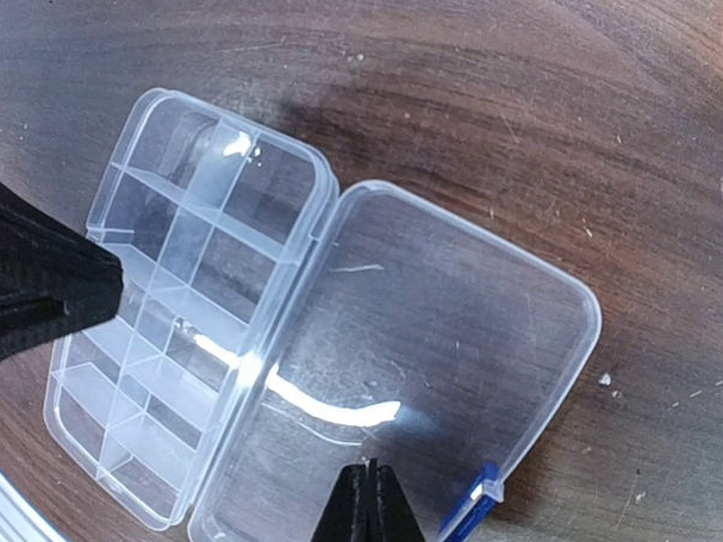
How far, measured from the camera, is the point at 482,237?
0.098m

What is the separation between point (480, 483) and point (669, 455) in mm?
60

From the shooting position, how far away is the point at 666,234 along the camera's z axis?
0.088 meters

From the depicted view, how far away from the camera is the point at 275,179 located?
0.355ft

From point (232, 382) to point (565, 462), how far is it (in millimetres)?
99

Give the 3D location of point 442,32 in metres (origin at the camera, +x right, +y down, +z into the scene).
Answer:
(0.023, -0.066, 0.098)

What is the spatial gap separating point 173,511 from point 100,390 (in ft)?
0.156

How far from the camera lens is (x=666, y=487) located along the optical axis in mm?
87

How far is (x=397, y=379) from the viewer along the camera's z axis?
103mm

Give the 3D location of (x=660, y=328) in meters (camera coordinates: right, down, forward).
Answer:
(0.081, 0.016, 0.089)

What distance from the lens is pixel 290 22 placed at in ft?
0.350

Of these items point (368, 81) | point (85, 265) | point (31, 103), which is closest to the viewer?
point (85, 265)

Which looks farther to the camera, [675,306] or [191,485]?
[191,485]

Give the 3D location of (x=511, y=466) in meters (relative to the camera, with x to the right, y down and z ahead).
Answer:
(0.041, 0.054, 0.098)

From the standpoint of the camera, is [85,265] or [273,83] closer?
[85,265]

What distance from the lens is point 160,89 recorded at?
116 millimetres

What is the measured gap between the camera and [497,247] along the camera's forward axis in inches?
3.83

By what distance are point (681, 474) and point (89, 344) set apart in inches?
7.95

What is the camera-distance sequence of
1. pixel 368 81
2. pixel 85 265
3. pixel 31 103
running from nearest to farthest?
pixel 85 265
pixel 368 81
pixel 31 103

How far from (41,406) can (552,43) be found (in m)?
0.238

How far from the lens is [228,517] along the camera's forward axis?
11.6 cm

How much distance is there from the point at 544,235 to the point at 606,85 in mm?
48
